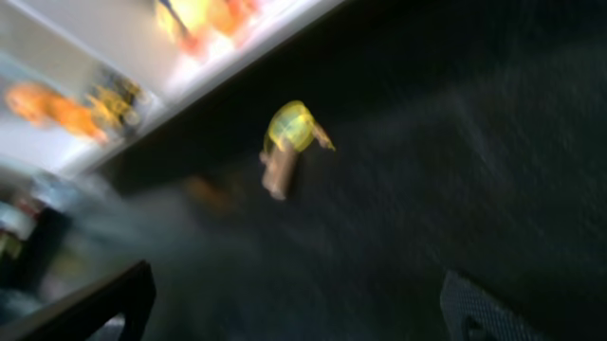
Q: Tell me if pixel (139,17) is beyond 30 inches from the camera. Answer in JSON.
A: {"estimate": false}
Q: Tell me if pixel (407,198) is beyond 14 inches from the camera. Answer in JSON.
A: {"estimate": false}
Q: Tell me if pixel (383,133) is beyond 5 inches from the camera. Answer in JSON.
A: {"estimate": true}
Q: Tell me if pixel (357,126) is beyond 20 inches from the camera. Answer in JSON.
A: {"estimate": false}
